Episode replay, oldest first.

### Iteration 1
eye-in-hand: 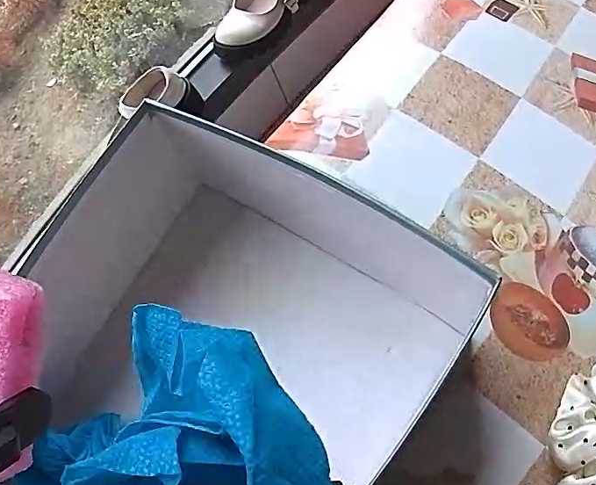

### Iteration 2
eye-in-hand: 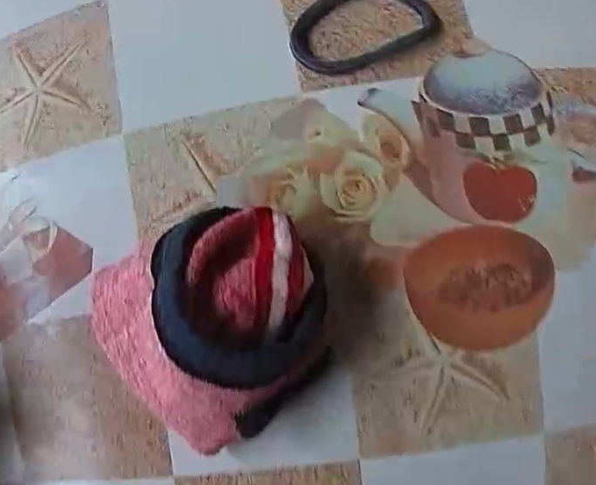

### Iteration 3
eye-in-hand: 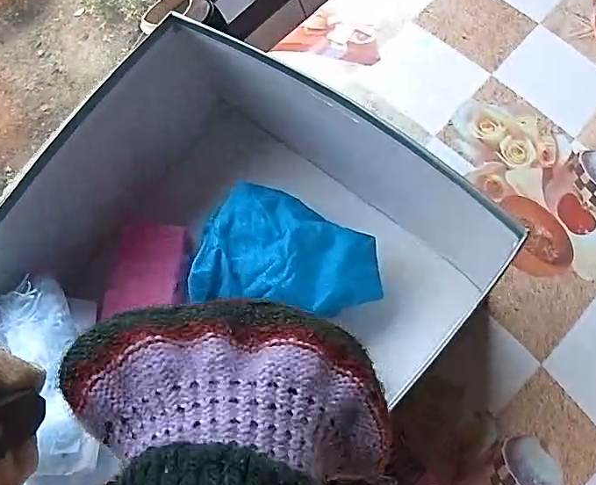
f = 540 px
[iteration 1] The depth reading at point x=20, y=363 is sixteen centimetres.
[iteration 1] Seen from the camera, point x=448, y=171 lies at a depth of thirty-five centimetres.
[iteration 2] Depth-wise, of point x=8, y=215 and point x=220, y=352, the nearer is point x=220, y=352.
